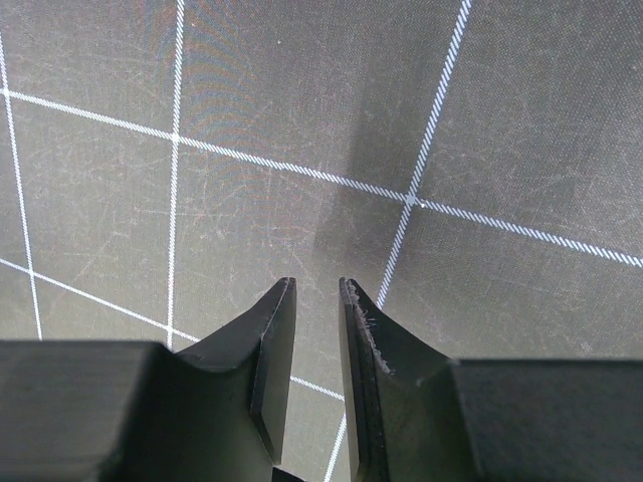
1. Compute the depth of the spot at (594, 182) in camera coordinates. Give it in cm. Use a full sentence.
The camera is separated from the spot at (594, 182) by 13.2 centimeters.
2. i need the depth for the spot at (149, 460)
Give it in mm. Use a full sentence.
The distance from the camera to the spot at (149, 460) is 35 millimeters.
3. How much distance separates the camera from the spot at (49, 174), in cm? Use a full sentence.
Relative to the camera, the spot at (49, 174) sits at a depth of 21.2 centimeters.
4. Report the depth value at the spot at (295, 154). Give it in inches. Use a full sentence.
The depth of the spot at (295, 154) is 6.4 inches.
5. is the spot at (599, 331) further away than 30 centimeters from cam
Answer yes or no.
No
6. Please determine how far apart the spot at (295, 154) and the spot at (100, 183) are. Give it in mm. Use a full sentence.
The real-world distance between the spot at (295, 154) and the spot at (100, 183) is approximately 112 millimeters.
